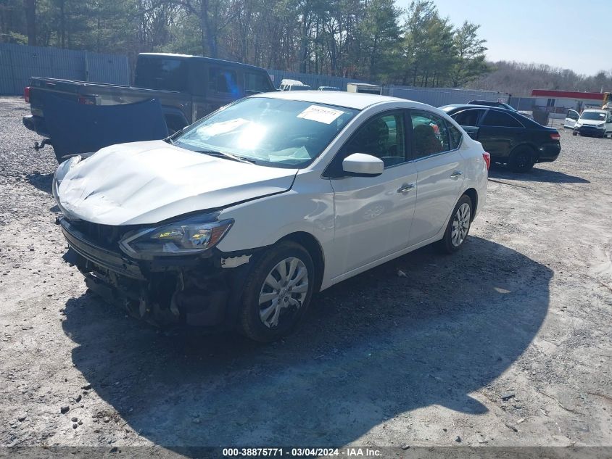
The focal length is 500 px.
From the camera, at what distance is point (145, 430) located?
2786 mm

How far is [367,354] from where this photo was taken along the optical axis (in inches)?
148

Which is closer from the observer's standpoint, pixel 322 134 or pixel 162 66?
pixel 322 134

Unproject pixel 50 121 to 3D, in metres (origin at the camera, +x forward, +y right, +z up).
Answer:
(6.96, -3.56, 1.50)

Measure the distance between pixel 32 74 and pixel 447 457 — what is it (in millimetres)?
30893

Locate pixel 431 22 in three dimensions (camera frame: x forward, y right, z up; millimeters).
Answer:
(48633, 12224, 20152)

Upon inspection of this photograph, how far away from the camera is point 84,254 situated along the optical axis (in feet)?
11.4

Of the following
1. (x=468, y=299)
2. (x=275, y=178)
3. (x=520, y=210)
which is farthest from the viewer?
(x=520, y=210)

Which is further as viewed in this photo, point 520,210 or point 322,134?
point 520,210

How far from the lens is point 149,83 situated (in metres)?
10.1

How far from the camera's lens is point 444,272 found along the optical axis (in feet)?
18.5

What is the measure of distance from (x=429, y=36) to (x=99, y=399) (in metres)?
51.4

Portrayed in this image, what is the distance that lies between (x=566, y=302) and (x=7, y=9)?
1645 inches

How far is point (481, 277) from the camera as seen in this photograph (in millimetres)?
5580

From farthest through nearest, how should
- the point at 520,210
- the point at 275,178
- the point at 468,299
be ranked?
the point at 520,210
the point at 468,299
the point at 275,178

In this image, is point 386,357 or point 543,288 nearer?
point 386,357

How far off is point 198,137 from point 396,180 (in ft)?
6.17

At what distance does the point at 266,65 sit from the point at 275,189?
48.2 metres

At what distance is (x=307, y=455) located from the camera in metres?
2.70

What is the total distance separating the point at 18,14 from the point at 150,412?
42595 mm

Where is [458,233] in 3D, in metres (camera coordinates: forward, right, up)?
(6.17, 1.88, -0.05)

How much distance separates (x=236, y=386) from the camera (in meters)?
3.24

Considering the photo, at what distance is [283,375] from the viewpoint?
11.1ft
